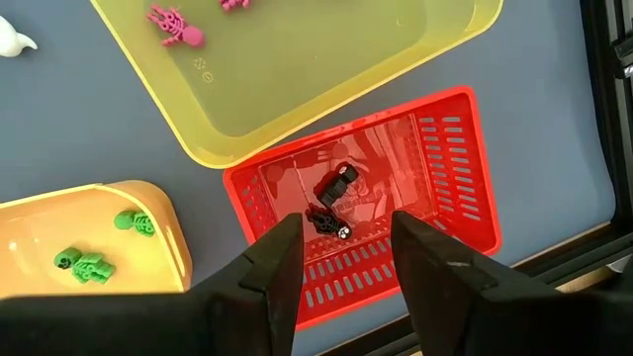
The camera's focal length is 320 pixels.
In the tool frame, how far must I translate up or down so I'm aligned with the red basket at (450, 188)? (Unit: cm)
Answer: The gripper's vertical error to the red basket at (450, 188), expressed in its own frame, is 3.4 centimeters down.
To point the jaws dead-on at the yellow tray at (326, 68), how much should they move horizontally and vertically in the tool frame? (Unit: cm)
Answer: The sideways and vertical offset from the gripper's axis to the yellow tray at (326, 68) is 0.3 centimeters to the left and 4.8 centimeters up.
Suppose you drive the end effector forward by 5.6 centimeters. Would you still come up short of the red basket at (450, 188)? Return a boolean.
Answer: true
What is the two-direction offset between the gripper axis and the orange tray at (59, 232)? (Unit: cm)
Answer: In gripper coordinates, pointing the fingers straight at the orange tray at (59, 232) calls for a shift of 18.5 centimeters to the left and 5.7 centimeters down.
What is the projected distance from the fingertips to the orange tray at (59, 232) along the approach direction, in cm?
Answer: 9.5 centimeters or so.
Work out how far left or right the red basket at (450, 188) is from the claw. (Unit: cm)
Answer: For the red basket at (450, 188): 8.8 centimeters to the right.
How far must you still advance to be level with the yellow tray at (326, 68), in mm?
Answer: Approx. 139 millimeters.
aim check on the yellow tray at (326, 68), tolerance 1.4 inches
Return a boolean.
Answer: false
